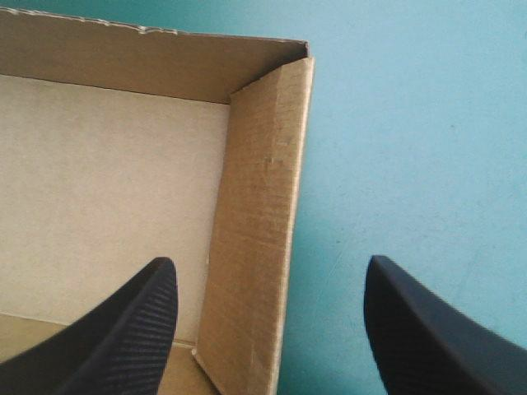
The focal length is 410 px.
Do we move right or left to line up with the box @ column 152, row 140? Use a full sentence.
From the hand's current position, the box @ column 152, row 140 is to the left.
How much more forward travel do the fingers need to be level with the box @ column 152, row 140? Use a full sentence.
Counting only the direction the gripper points, the box @ column 152, row 140 is ahead of the jaw tips by 0.186 meters.
